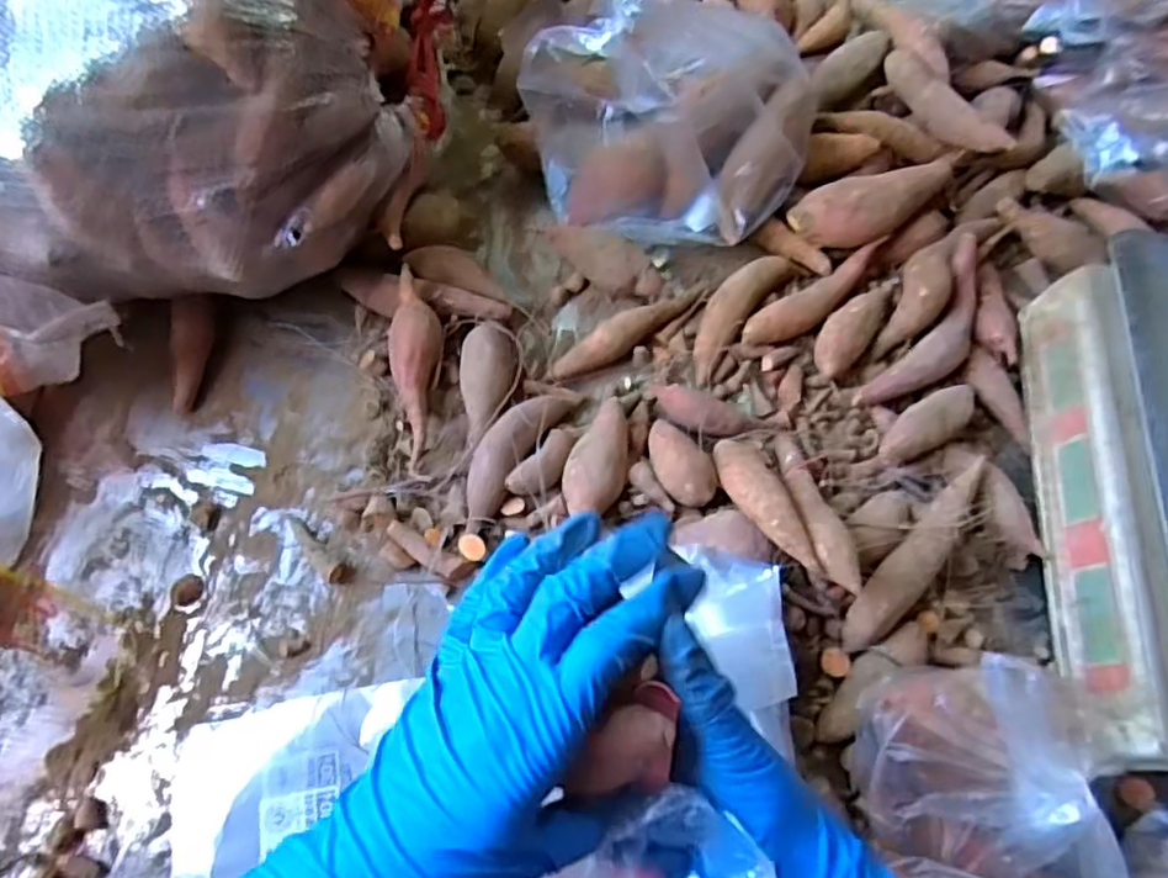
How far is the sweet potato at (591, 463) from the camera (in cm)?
50.4
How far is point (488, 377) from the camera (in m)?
0.52
